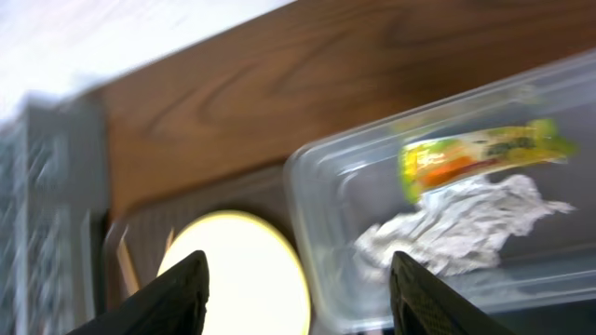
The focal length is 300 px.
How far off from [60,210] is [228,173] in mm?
207

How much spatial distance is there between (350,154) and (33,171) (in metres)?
0.360

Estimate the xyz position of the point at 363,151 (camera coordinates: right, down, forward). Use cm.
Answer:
(6.0, -1.3, 26.6)

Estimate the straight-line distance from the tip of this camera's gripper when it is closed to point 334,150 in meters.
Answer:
0.153

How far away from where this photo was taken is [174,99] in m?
0.410

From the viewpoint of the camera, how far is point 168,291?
7.2 cm

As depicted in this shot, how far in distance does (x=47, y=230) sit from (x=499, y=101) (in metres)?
0.476

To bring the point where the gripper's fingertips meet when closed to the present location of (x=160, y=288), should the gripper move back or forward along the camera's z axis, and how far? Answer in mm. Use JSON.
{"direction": "back", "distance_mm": 24}

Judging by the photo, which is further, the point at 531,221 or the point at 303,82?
the point at 303,82

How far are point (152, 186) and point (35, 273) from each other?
0.482 ft

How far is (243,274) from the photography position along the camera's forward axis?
0.334 meters

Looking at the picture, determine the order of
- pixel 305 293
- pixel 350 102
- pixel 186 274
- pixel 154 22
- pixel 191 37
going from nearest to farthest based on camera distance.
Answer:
pixel 186 274, pixel 305 293, pixel 350 102, pixel 154 22, pixel 191 37

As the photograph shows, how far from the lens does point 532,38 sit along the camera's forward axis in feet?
0.932

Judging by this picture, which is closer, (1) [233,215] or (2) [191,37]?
(1) [233,215]

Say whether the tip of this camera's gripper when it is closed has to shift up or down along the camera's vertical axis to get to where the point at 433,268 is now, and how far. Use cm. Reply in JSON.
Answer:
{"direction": "down", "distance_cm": 5.5}

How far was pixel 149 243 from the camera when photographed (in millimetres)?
385

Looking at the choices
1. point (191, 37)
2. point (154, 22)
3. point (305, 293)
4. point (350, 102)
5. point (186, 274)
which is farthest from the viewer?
point (191, 37)

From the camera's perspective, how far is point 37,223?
335 millimetres

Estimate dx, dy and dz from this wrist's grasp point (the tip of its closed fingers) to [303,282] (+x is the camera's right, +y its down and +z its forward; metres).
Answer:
(0.008, 0.084, 0.213)

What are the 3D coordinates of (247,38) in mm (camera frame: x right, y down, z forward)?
(-62, -164, 387)

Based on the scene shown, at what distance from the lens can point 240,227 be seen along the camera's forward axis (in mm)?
341

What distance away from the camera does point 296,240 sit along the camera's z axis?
0.322 meters

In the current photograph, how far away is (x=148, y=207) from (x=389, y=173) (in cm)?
30.3

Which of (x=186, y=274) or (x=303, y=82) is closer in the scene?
(x=186, y=274)

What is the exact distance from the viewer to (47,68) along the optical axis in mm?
402

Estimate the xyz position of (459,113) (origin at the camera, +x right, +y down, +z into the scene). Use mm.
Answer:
(135, -44, 247)

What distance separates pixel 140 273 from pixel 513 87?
0.439 metres
